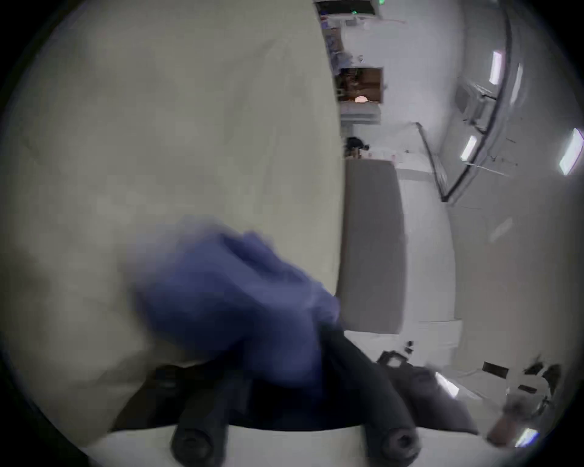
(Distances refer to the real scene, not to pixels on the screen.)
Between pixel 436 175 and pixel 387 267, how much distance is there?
578.9 cm

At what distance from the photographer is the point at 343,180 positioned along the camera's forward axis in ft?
4.562

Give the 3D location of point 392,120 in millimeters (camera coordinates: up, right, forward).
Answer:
(4749, 4185, 5446)

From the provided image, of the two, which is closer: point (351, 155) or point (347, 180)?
point (347, 180)

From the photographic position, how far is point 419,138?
222.54 inches

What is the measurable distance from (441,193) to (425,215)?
190.4cm

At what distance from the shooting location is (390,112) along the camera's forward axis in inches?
201.52

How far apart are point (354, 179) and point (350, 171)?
0.296 ft

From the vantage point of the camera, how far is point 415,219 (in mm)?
5849

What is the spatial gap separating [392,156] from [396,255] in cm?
791.3

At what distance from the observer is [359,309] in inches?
39.39

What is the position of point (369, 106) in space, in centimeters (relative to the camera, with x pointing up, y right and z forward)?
(480.1, 291.0, 493.0)

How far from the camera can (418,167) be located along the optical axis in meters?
6.198

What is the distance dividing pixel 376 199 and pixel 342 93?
681.9cm

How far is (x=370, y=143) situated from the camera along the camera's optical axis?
689.3cm

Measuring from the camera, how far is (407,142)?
613.6 cm

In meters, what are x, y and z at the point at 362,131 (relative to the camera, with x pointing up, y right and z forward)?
(4.551, 3.093, 6.410)

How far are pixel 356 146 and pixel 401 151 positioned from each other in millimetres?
4031

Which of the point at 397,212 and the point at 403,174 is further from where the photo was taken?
the point at 403,174

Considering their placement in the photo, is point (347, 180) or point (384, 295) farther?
point (347, 180)

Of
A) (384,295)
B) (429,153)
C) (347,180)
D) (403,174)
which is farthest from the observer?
(403,174)

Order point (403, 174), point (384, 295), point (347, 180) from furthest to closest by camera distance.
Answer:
point (403, 174) → point (347, 180) → point (384, 295)

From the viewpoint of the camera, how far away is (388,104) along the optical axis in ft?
15.832
